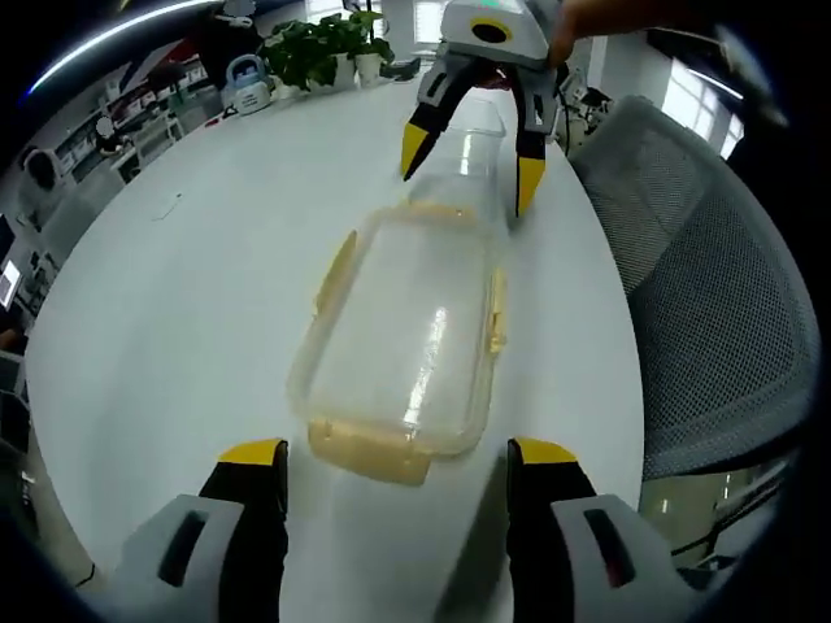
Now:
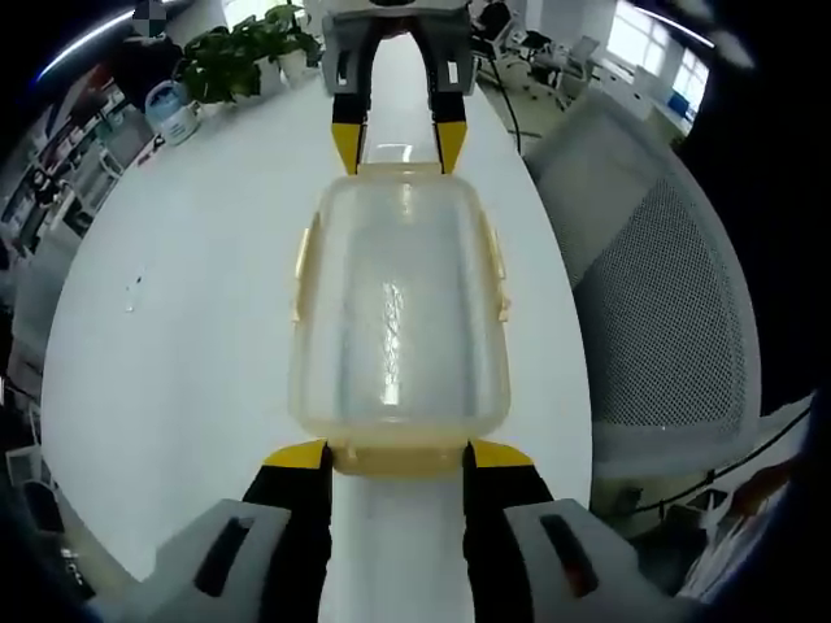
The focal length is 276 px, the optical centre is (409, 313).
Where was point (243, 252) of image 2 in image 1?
[287, 177]
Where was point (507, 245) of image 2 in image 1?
[548, 207]
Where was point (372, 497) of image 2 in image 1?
[338, 426]
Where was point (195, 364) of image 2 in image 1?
[201, 255]
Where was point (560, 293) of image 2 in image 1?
[602, 256]
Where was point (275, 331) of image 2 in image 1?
[295, 231]
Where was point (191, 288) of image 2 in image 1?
[226, 200]
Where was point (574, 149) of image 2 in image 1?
[615, 150]
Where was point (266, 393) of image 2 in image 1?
[261, 282]
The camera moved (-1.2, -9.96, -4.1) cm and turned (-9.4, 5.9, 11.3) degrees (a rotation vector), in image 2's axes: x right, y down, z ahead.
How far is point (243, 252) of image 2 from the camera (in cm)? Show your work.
In image 1: (287, 177)
Lens distortion: too large to triangulate
Depth ≈ 27.4 cm
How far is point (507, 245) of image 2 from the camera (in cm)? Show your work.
In image 1: (548, 207)
Lens distortion: too large to triangulate
Depth ≈ 27.1 cm
